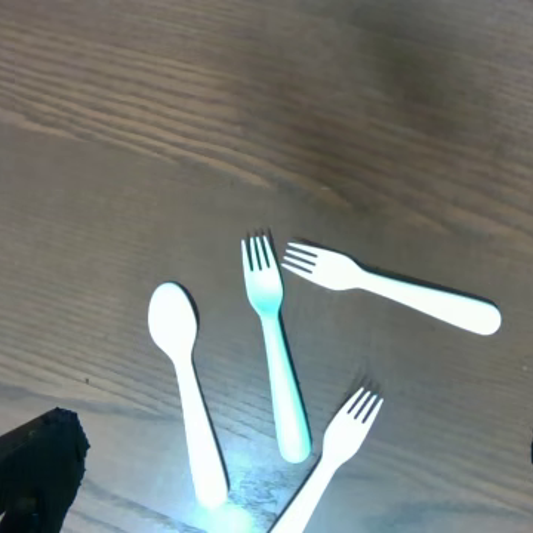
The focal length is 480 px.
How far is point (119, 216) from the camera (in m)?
0.36
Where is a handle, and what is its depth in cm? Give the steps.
Location: (293, 437)
Edge pixels: (273, 316), (298, 463)
Span in pixels = sqrt((298 - 273)^2 + (463 - 316)^2) = 149 px
True span ≈ 10.3 cm
Distance = focal length * true span / span in pixels = 480 * 10.3 / 149 = 33.2 cm
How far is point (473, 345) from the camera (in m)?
0.34
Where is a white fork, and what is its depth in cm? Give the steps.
Location: (326, 267)
Edge pixels: (286, 255), (499, 325)
Span in pixels = sqrt((499 - 286)^2 + (325 - 255)^2) = 224 px
True span ≈ 16.2 cm
Distance = focal length * true span / span in pixels = 480 * 16.2 / 224 = 34.7 cm
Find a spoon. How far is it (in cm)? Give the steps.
Location: (172, 319)
Edge pixels: (165, 283), (207, 507)
Span in pixels = sqrt((207 - 165)^2 + (507 - 283)^2) = 228 px
True span ≈ 16.1 cm
Distance = focal length * true span / span in pixels = 480 * 16.1 / 228 = 33.9 cm
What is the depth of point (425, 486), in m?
0.34
